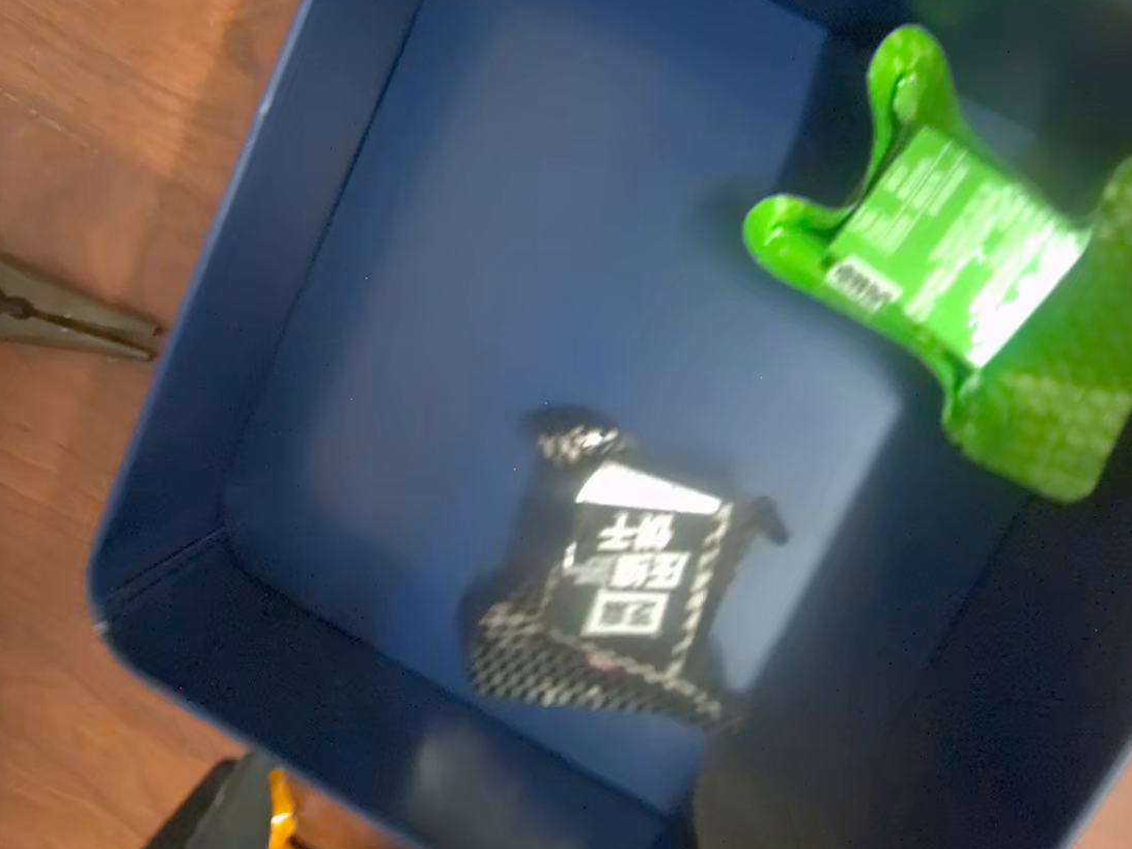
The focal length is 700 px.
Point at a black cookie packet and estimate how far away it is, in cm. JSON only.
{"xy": [632, 546], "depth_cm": 16.9}
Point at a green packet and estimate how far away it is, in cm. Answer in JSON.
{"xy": [1047, 313], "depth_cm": 15.2}
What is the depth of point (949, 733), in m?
0.162
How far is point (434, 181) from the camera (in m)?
0.187
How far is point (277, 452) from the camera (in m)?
0.200
